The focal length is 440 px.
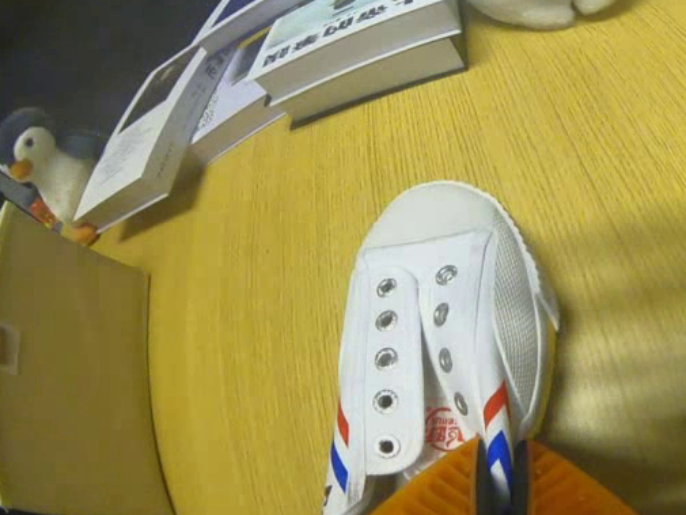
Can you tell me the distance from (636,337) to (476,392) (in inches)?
3.82

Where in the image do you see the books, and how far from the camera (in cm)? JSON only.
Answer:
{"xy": [355, 30], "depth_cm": 28.5}

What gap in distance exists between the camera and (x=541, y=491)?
0.095 m

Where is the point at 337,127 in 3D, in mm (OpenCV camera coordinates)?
(-10, -120, 353)

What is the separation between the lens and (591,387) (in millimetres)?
172

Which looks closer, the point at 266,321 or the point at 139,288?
the point at 266,321

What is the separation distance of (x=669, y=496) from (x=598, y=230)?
0.517 ft

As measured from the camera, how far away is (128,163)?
431 mm

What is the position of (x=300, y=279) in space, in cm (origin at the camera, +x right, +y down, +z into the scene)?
(-2.9, 1.6, 30.5)

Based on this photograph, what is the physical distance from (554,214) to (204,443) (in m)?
0.312

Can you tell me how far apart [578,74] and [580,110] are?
40mm

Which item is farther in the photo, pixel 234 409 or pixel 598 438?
pixel 234 409

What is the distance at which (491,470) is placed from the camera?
0.115 m

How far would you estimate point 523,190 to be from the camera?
0.761 ft

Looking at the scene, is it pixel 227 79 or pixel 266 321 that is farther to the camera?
pixel 227 79

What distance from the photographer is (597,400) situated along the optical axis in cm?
16.8

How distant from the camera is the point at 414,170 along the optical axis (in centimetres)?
28.5

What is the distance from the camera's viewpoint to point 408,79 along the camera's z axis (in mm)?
323
